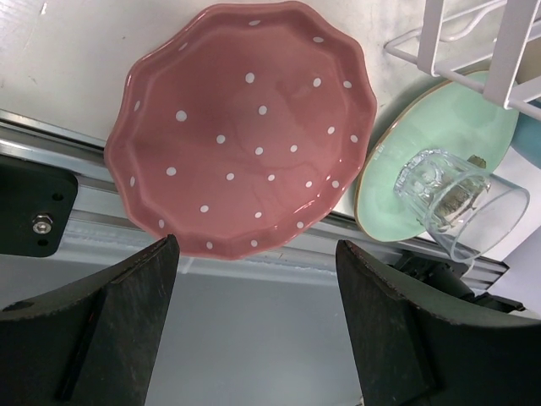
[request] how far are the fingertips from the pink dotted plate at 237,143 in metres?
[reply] 0.111
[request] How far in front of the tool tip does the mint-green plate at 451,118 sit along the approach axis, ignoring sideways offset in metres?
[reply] 0.188
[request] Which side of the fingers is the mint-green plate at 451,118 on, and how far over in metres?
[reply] right: 0.180
